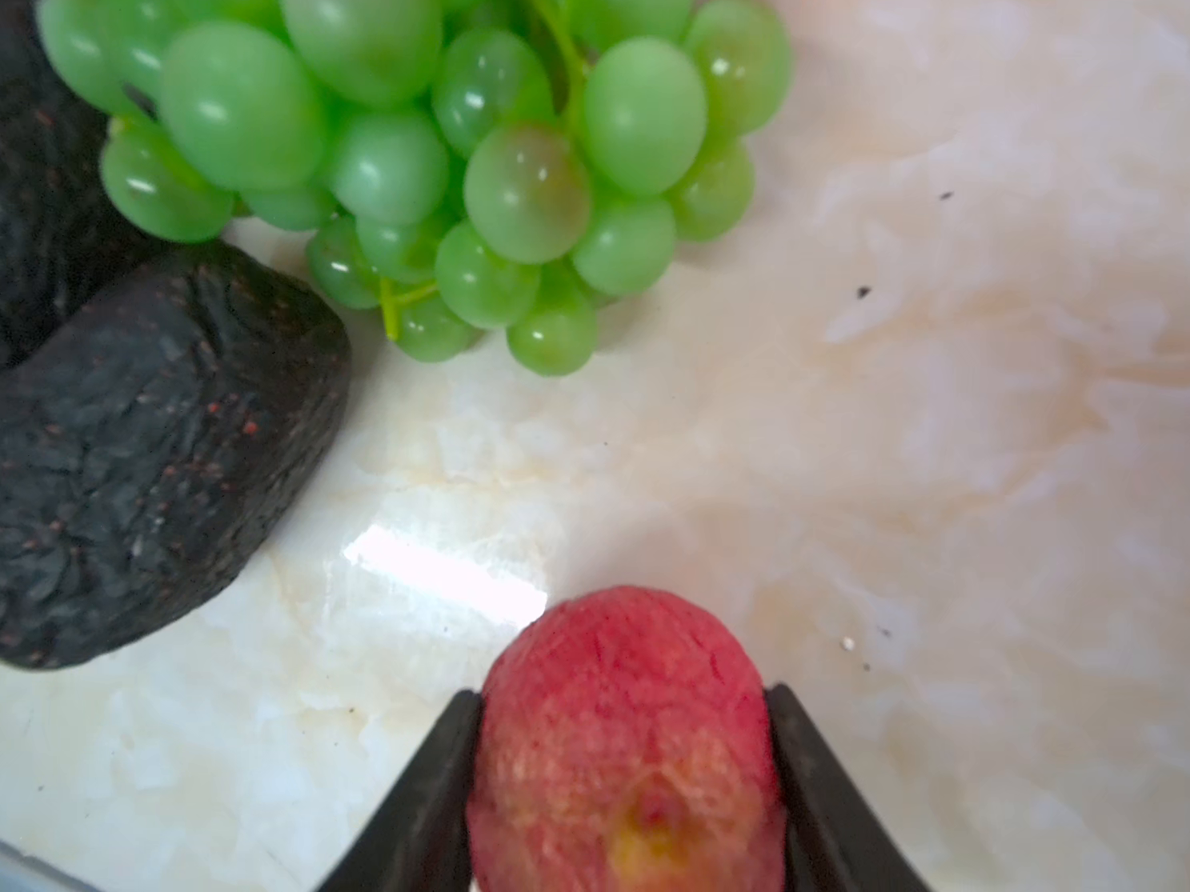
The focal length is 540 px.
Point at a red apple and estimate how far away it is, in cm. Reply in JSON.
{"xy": [623, 783], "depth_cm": 6.7}
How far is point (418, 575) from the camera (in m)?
0.131
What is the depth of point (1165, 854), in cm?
11.4
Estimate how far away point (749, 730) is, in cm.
7.4
